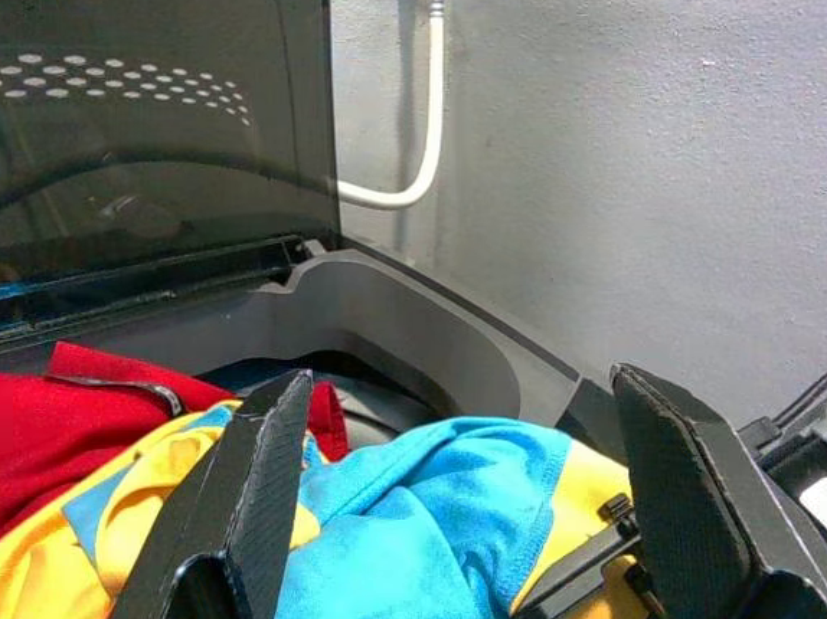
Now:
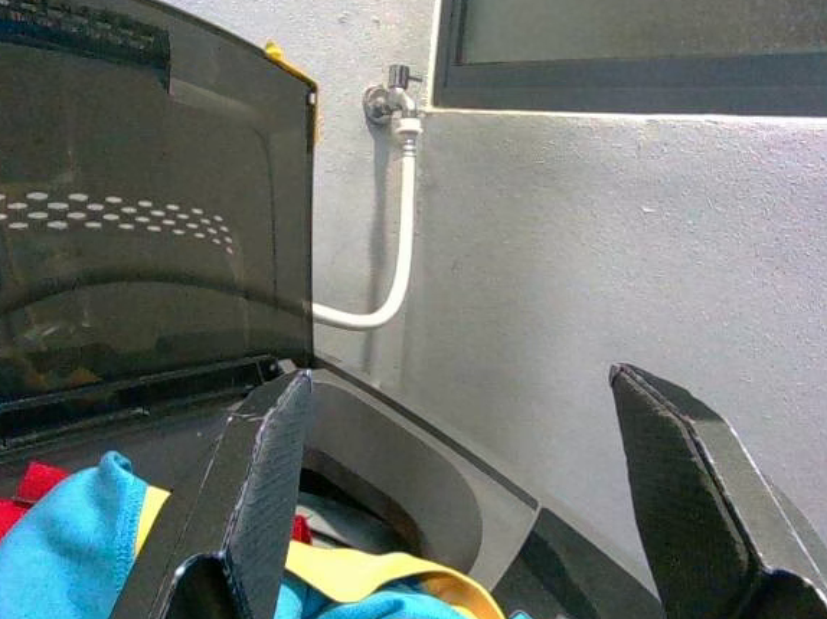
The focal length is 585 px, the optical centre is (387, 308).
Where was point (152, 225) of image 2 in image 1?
[159, 93]
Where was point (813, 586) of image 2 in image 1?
on the gripper
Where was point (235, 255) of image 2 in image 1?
[252, 127]
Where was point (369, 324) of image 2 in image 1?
[399, 203]
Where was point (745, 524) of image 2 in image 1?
on the gripper
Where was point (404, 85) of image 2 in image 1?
out of view
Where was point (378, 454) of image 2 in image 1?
[411, 332]
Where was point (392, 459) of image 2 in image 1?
[426, 337]
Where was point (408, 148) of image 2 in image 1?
[436, 7]
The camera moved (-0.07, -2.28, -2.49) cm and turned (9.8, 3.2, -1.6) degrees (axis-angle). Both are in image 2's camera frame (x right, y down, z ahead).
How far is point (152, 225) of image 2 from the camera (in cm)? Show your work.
Same point in image 1: (159, 93)
Lens distortion: small
Without the rotation = (159, 93) rotated by (-9.8, -3.2, 1.6) degrees = (137, 191)
Parallax in y = 191 − 225 = -34 px
Pixels from centre = 191 − 308 = -117 px
Depth = (focal length × move down − pixels from centre × move ahead) / parallax = (585 × (-2.28) − (-117) × (-2.49)) / (-34) = (-1333.8 − 291.33) / (-34) = -1625.13 / (-34) = 47.8 cm
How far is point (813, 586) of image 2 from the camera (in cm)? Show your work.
Same point in image 1: it moves with the camera, so can't triangulate
Depth by eye ≈ 6.3 cm
